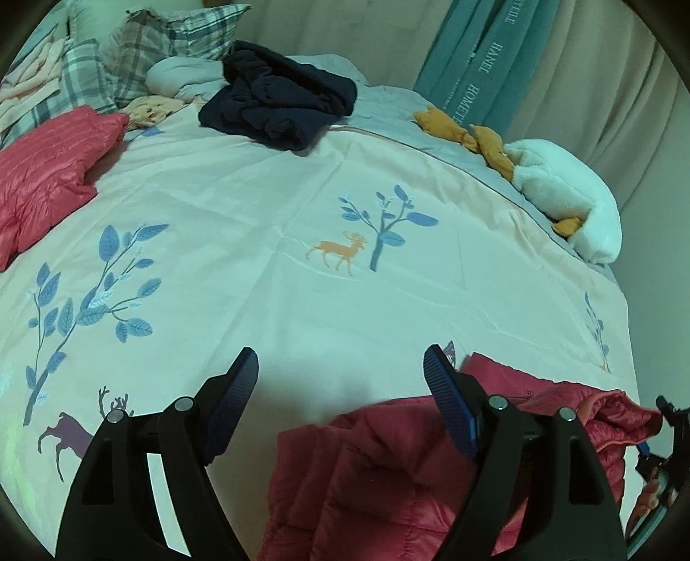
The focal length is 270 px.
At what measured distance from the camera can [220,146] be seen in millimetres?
394

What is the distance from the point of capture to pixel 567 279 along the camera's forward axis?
481 millimetres

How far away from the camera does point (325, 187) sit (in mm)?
402

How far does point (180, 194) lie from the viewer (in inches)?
11.88

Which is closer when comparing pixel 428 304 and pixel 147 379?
pixel 147 379

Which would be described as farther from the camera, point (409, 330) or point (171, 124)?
point (171, 124)

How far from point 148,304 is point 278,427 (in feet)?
0.54

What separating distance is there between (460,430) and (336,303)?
0.666 feet

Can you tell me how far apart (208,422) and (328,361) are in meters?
0.17

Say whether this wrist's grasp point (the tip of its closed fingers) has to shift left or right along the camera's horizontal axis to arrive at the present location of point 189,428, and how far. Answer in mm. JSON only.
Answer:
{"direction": "left", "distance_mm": 45}

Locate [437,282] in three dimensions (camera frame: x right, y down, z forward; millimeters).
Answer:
(125, 3, 333)

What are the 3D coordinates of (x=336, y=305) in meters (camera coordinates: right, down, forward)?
(-0.006, 0.025, 0.266)

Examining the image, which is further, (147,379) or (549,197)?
(549,197)

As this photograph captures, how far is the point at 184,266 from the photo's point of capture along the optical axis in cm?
24.1

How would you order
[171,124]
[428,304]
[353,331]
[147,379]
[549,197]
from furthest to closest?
[549,197]
[171,124]
[428,304]
[353,331]
[147,379]

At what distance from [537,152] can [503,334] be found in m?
0.56

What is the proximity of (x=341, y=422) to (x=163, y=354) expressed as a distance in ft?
0.51

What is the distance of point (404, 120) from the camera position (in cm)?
66.5

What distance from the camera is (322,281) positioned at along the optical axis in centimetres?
28.0

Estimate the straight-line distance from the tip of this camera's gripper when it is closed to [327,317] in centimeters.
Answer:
12.5

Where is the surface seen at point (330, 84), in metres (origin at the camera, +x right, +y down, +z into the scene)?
(-0.023, -0.376, 0.410)

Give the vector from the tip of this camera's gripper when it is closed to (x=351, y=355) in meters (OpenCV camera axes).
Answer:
(0.008, 0.034, 0.105)

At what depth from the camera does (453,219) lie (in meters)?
0.46

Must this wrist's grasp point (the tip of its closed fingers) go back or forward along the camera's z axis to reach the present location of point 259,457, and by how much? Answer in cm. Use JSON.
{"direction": "forward", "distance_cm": 2.6}

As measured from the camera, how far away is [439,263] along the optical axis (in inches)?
14.29

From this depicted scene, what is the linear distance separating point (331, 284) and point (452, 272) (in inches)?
7.33

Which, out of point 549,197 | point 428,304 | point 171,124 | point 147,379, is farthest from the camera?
point 549,197
